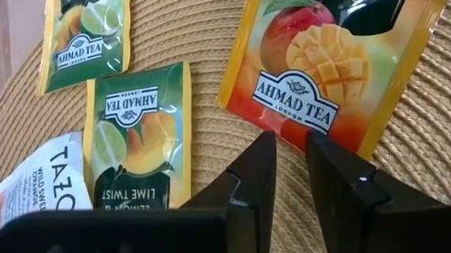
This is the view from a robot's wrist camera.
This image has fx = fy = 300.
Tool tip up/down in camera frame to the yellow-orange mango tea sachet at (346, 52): up
